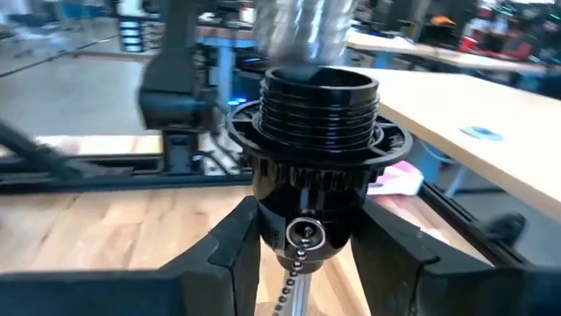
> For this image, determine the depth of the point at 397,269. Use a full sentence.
In this image, the depth of the point at 397,269 is roughly 6.8 centimetres.
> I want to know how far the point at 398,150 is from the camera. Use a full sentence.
The depth of the point at 398,150 is 8.2 centimetres.
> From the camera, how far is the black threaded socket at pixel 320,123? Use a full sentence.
In camera coordinates, the black threaded socket at pixel 320,123 has a depth of 7.5 centimetres.
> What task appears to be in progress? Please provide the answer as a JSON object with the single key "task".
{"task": "handling or assembling a threaded fitting"}
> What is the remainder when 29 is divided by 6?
The remainder is 5
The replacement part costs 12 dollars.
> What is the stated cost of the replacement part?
12 dollars
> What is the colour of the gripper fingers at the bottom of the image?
The gripper fingers are black.
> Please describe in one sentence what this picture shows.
A black gripper is positioned around a glossy black threaded fitting with a beaded chain, above a wooden surface in a cluttered workspace.
